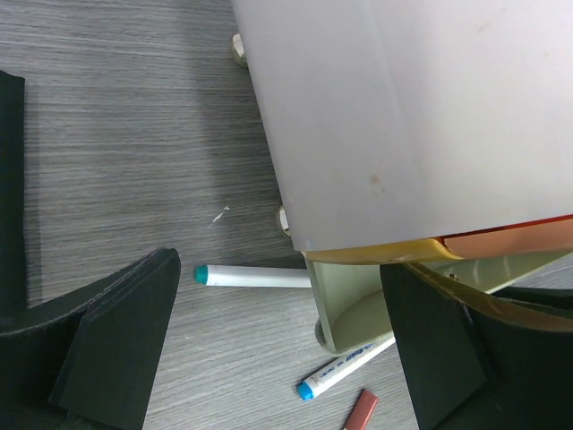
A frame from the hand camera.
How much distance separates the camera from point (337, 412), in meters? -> 0.253
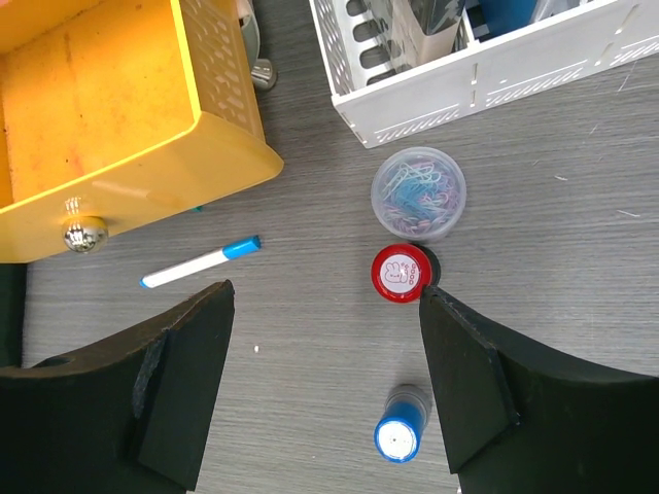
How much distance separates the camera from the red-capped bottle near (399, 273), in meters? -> 0.234
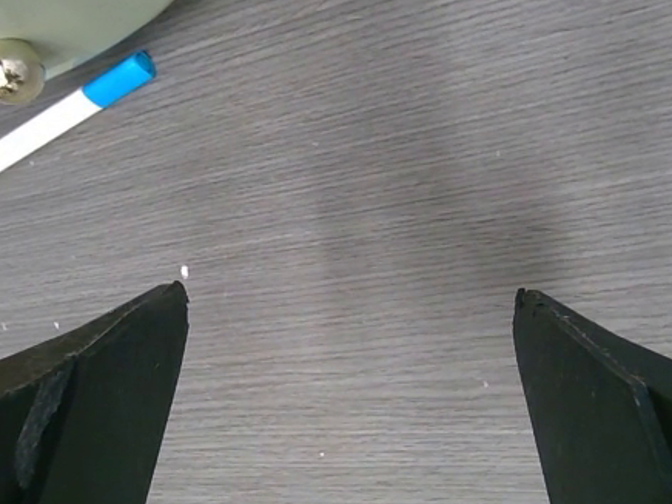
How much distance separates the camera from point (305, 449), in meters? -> 0.254
